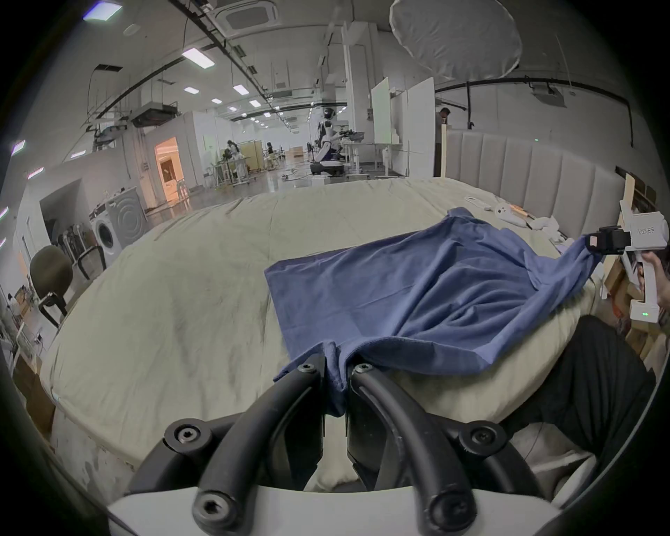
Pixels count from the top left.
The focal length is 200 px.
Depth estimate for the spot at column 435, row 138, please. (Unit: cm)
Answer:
The camera is 216 centimeters from the spot at column 435, row 138.
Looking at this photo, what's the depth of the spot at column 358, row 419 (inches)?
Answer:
It's 3 inches away.
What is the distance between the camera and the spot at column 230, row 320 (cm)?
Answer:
The spot at column 230, row 320 sits about 27 centimeters away.
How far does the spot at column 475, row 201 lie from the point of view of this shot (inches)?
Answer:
It's about 26 inches away.
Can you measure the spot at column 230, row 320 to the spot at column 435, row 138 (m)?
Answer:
approx 3.10 meters
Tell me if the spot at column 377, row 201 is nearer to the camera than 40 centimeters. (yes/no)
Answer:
No
